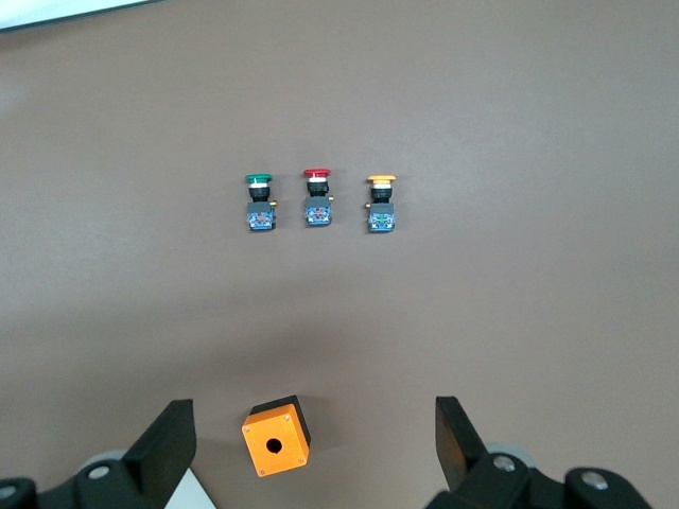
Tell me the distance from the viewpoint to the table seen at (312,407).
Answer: About 621 millimetres.
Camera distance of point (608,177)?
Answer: About 572 millimetres.
